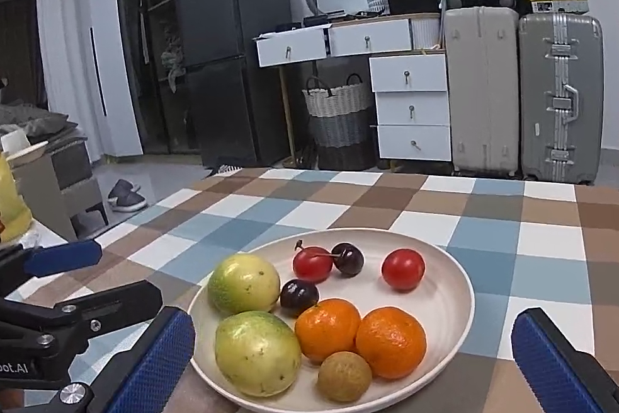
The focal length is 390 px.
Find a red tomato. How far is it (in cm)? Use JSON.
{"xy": [403, 270], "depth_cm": 27.8}
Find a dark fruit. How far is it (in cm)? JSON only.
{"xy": [298, 296], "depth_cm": 26.4}
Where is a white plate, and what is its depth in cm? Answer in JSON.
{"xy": [441, 304], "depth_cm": 26.5}
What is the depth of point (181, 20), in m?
2.163
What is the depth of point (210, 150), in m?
2.469
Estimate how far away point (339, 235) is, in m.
0.346
